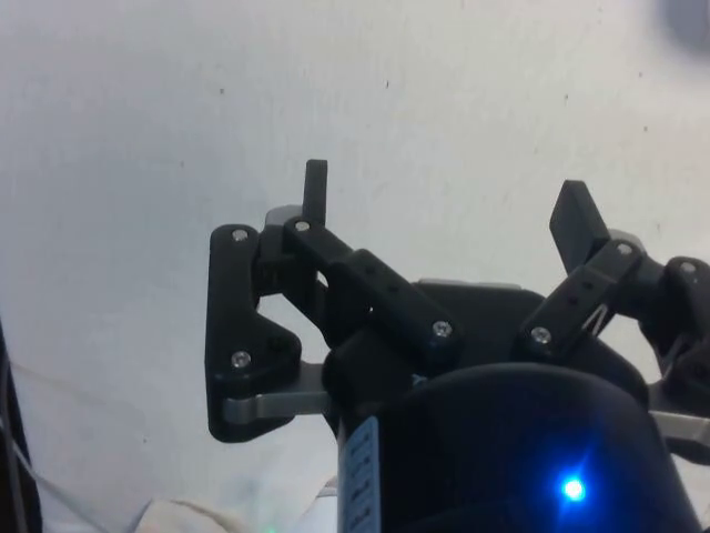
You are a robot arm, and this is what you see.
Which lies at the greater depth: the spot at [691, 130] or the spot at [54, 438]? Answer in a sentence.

Depth comparison of the spot at [691, 130] and the spot at [54, 438]: the farther is the spot at [54, 438].

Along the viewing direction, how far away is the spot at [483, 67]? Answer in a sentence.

The spot at [483, 67] lies at roughly 46.3 cm from the camera.

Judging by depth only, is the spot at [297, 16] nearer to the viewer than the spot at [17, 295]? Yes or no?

Yes

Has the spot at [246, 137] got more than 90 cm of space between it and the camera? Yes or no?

No

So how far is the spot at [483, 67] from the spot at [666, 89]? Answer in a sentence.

Measured in 3D, the distance from the spot at [483, 67] to the spot at [666, 89] is 12.7 cm.

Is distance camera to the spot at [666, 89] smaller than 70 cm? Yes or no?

Yes

